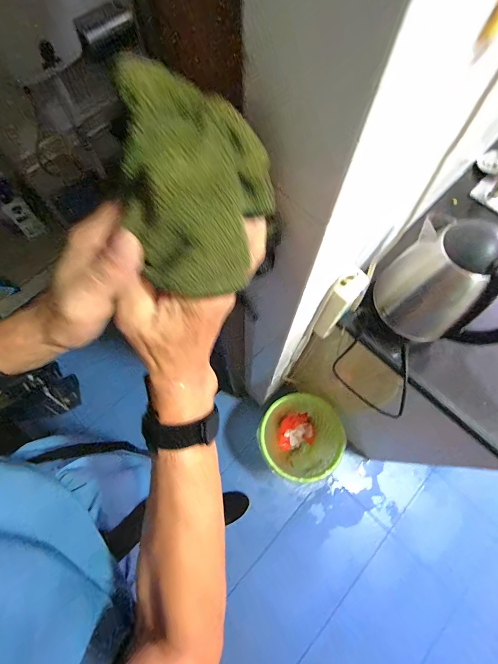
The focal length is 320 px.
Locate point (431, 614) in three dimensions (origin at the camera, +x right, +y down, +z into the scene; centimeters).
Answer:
(70.7, 109.1, 122.4)

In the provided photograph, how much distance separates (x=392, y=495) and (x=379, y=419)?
0.937 ft

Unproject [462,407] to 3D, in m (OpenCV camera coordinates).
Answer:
(0.416, 0.147, 0.616)

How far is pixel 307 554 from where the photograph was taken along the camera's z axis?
117.0 cm

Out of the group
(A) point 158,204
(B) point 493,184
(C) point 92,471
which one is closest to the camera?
(A) point 158,204

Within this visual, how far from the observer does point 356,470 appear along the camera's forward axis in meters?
1.27

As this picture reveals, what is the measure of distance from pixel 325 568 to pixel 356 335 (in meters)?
0.99

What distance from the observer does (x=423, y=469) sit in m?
1.26

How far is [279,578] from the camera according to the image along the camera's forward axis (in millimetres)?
1175

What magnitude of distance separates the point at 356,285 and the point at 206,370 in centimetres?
29.5

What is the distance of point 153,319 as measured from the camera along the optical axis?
0.23 metres

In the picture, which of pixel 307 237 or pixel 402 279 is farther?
pixel 402 279

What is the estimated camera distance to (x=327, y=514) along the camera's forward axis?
1184mm

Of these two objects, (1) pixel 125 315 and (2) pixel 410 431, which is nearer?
(1) pixel 125 315

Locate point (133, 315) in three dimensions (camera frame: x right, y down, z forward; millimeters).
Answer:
(-81, -11, 222)

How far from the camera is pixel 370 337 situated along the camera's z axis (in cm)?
63.5

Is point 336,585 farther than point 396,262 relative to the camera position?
Yes

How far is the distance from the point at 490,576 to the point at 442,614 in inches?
9.69

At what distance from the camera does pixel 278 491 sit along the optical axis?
1229 mm

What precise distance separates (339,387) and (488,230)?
76.7 centimetres

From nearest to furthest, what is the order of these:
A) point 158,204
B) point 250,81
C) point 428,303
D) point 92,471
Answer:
1. point 158,204
2. point 250,81
3. point 92,471
4. point 428,303

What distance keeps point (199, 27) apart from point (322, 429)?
46.90 inches

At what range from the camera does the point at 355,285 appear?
0.47 m
